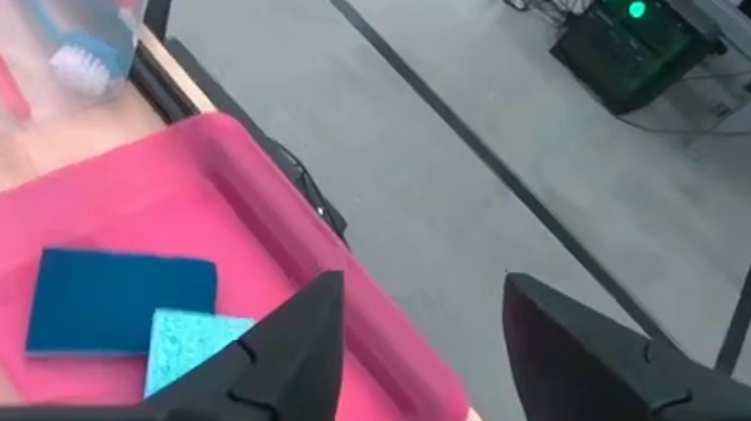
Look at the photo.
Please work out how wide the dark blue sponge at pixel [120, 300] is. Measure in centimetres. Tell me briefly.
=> I'd say 6.3 cm.
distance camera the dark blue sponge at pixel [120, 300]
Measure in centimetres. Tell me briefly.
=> Looks like 33.0 cm.
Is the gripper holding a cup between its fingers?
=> No, nothing is between them.
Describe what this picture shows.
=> A robot gripper's two dark fingers are over the edge of a pink tray holding a dark blue rectangular item and a light turquoise one, with a brush in a clear container nearby and a grey floor beyond.
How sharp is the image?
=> It is a little soft and blurry, though the main objects are still easy to make out.
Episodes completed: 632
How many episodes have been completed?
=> 632 episodes have been completed.
